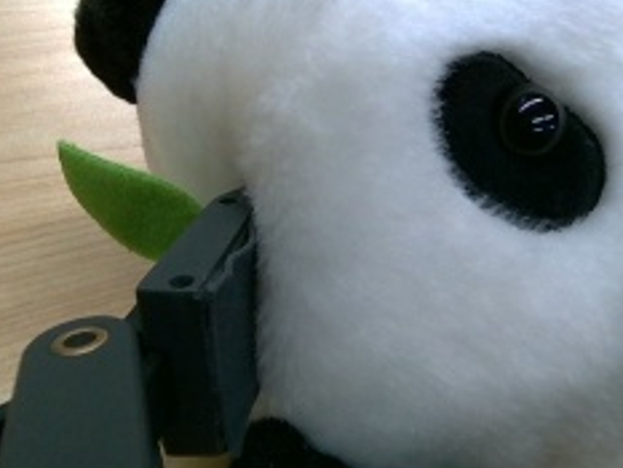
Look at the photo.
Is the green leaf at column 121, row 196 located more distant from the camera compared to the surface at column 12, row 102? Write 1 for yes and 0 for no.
0

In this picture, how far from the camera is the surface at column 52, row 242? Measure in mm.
approximately 163mm

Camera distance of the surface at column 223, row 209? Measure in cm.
approximately 9.1cm

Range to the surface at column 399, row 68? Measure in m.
approximately 0.083m

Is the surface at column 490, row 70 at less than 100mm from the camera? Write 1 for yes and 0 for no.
1

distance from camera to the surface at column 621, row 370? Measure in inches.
approximately 3.0in

